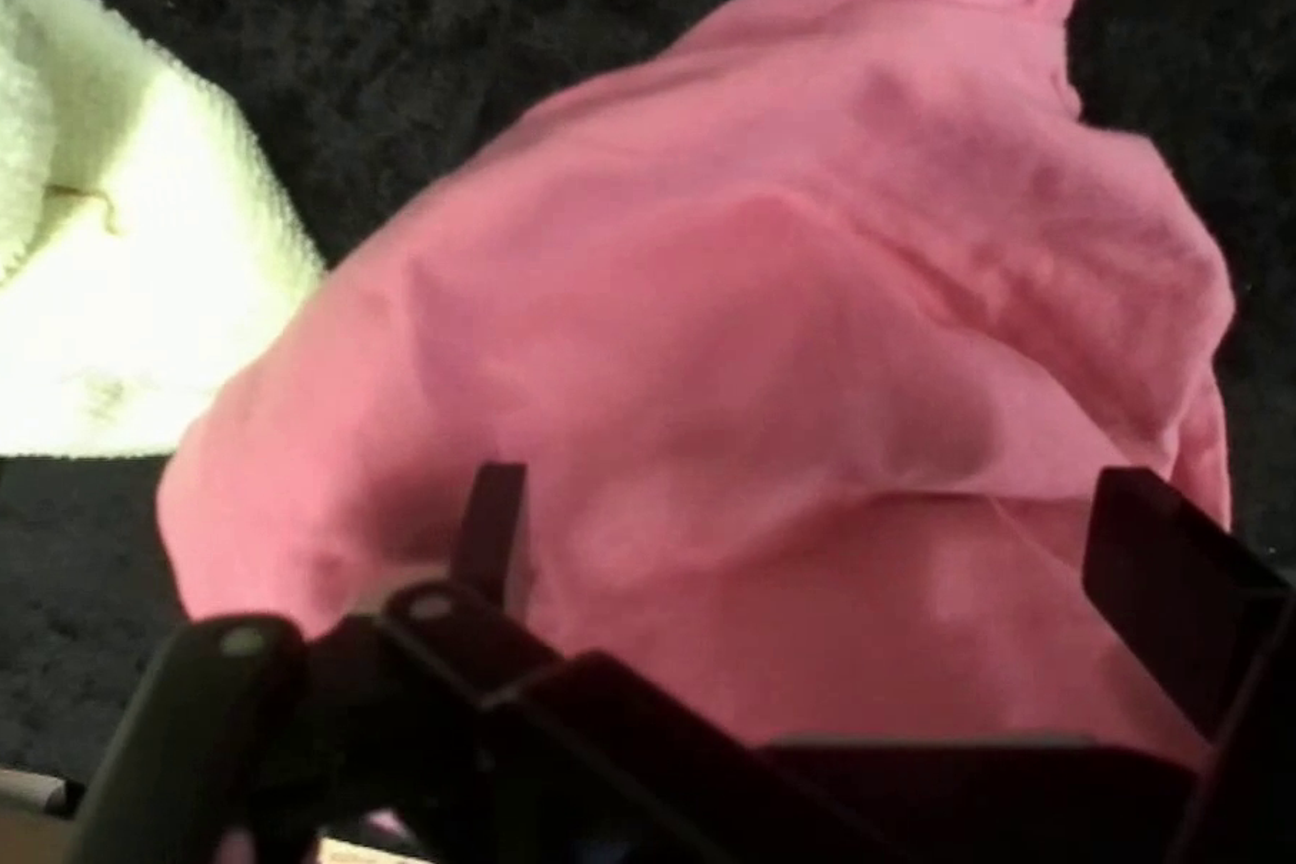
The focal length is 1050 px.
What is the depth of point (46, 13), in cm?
15.9
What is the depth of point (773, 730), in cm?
16.3
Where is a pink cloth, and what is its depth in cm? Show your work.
Pixel: (803, 294)
Edge pixels: (346, 262), (1232, 303)
Size in the image = √((1232 − 346)² + (303 − 262)²) = 887 px
Actual size ≈ 14.8 cm
Distance from the camera = focal length × actual size / size in the image = 1050 × 14.8 / 887 = 17.5 cm
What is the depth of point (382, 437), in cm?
14.9
